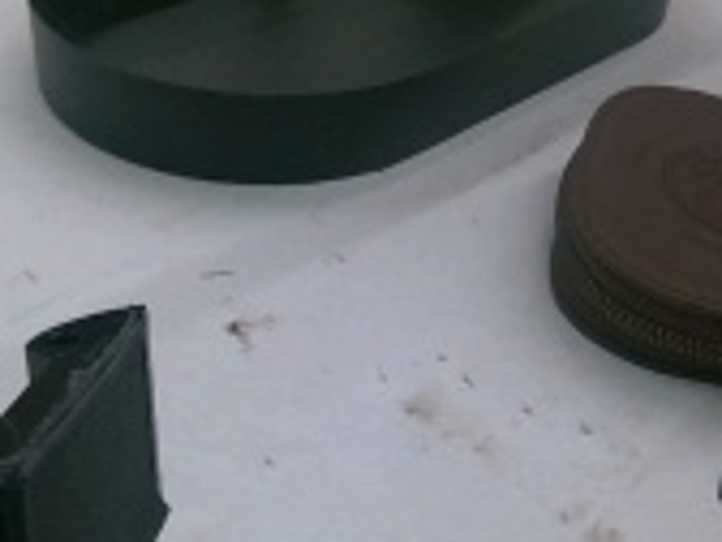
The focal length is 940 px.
range to the tray at pixel (x=311, y=105) - 27.4 cm
measured depth of the pouch at pixel (x=715, y=208) - 24.8 cm
closest between the spot at pixel (x=328, y=45) and the spot at pixel (x=36, y=230) - the spot at pixel (x=36, y=230)
how much farther the spot at pixel (x=337, y=27) is than the spot at pixel (x=49, y=191) - 10.1 cm
range the spot at pixel (x=337, y=27) to the pouch at pixel (x=715, y=208) - 18.3 cm
distance from camera to the spot at pixel (x=208, y=436) - 20.8 cm
